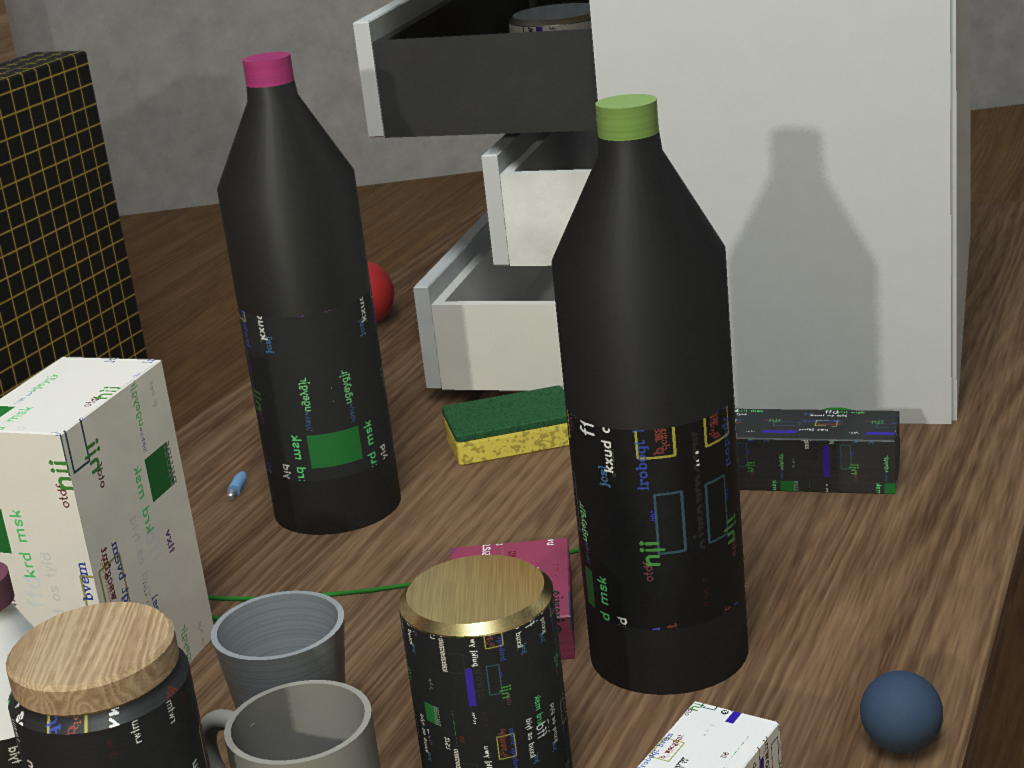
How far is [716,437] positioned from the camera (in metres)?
0.829

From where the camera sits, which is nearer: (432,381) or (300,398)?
(300,398)

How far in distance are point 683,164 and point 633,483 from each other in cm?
36.7

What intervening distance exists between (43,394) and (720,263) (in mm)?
369

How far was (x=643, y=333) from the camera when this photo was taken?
0.795 metres

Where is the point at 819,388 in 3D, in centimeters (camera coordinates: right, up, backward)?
(21.9, -0.3, -116.5)

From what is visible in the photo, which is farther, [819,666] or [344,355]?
[344,355]

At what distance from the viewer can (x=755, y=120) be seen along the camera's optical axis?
1.103 meters

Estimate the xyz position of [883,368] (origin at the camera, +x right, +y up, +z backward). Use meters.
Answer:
(0.261, 0.011, -1.147)

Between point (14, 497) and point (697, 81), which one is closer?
point (14, 497)

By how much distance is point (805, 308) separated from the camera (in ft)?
3.757

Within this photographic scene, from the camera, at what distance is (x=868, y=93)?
1.075 metres

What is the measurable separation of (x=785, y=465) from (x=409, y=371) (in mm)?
391

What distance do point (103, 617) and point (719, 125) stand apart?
1.921 feet

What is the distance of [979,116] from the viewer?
4.495 m

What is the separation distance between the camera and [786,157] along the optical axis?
110.7 cm

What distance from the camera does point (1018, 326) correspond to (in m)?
1.306
